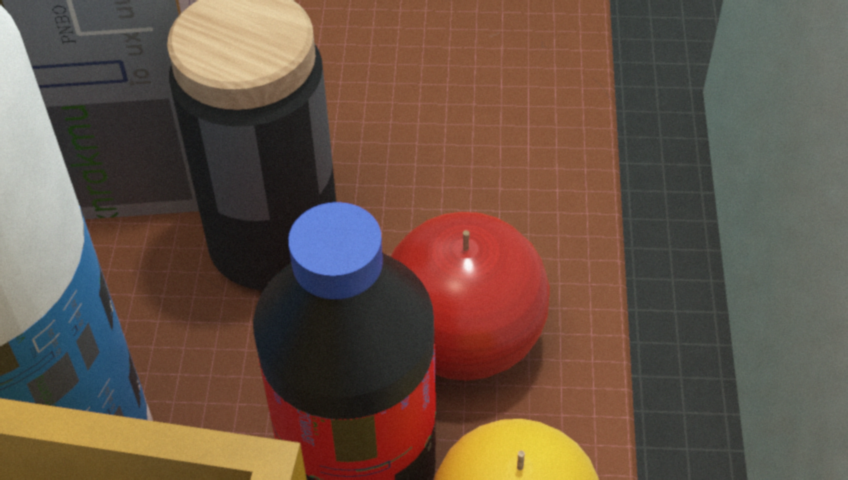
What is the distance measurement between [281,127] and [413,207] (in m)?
0.13

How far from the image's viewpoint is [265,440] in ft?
1.00

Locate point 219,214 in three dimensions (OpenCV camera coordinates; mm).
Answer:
(-87, -11, 561)

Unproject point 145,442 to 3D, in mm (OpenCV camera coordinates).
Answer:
(-64, 47, 306)

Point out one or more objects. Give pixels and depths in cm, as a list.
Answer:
- jar [251,128]: 51.2 cm

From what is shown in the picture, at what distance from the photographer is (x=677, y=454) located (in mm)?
1258

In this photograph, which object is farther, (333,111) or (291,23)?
(333,111)

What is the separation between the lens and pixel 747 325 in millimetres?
1261

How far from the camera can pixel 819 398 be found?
0.99 m

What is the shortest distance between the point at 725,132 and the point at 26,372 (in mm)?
1091

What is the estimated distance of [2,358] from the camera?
40.6cm

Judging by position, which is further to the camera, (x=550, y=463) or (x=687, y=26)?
(x=687, y=26)

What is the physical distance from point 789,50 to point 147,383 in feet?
2.40

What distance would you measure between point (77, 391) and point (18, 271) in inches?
2.77

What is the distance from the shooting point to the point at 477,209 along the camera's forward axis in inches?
24.86

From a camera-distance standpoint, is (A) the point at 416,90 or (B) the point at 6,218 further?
(A) the point at 416,90

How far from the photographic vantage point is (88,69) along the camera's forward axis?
554 mm

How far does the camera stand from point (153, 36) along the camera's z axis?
0.54 m
